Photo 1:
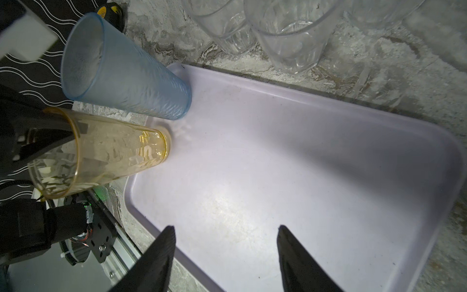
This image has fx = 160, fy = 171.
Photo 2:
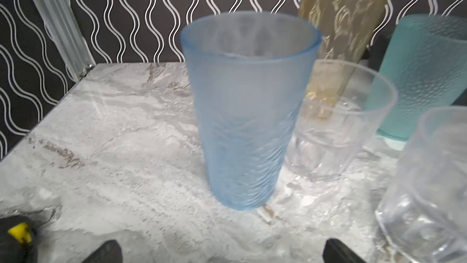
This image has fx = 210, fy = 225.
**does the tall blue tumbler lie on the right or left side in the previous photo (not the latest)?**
left

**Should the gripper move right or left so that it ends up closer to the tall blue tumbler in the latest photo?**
right

